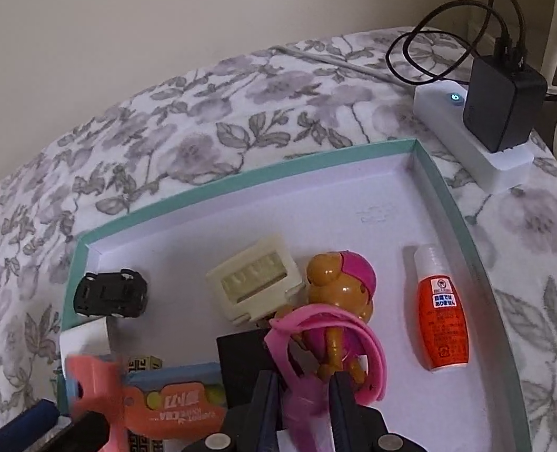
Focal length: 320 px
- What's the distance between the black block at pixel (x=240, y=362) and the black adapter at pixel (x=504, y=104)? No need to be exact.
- 222 millimeters
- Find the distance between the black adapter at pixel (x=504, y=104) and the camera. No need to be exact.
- 163 millimeters
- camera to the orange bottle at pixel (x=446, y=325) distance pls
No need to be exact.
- 149 millimeters
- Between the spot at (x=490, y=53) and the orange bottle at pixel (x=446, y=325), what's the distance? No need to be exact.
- 413 millimeters
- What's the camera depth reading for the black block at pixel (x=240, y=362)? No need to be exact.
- 145 millimeters
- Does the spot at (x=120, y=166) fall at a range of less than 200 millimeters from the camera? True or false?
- false
